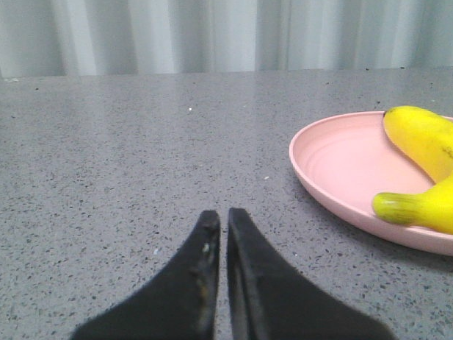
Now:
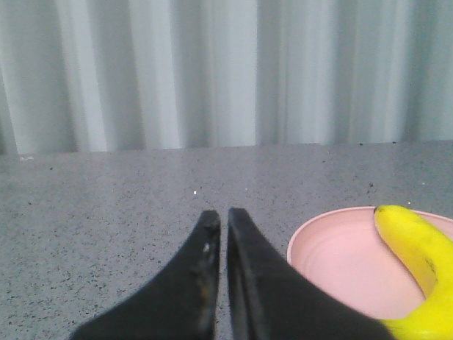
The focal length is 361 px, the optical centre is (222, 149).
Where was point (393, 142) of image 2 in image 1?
[402, 67]
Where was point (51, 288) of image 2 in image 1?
[34, 185]
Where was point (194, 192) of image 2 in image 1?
[190, 109]
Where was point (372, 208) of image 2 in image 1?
[381, 113]
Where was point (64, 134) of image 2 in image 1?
[50, 56]
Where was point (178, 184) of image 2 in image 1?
[172, 102]
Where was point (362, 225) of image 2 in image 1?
[369, 130]
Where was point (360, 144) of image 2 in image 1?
[367, 69]
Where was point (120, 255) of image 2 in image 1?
[109, 159]
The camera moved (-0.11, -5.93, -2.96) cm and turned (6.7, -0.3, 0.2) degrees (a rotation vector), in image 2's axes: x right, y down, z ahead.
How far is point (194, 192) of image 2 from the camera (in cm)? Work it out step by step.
In image 1: (190, 109)
Lens distortion: small
With the camera's turn undone = (190, 109) rotated by (-6.7, 0.3, -0.2) degrees = (192, 151)
Disparity in y = 151 - 192 = -41 px
Pixels from centre = 151 - 149 = 2 px
Depth = (focal length * move down - pixels from centre * move ahead) / disparity = (361 * (-5.93) - 2 * (-2.96)) / (-41) = (-2140.73 - (-5.92)) / (-41) = -2134.81 / (-41) = 52.1 cm
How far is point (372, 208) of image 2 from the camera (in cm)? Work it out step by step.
In image 1: (381, 113)
Lens distortion: small
With the camera's turn undone = (381, 113) rotated by (-6.7, 0.3, -0.2) degrees = (382, 155)
Disparity in y = 155 - 208 = -53 px
Pixels from centre = 155 - 149 = 6 px
Depth = (focal length * move down - pixels from centre * move ahead) / disparity = (361 * (-5.93) - 6 * (-2.96)) / (-53) = (-2140.73 - (-17.76)) / (-53) = -2122.97 / (-53) = 40.1 cm
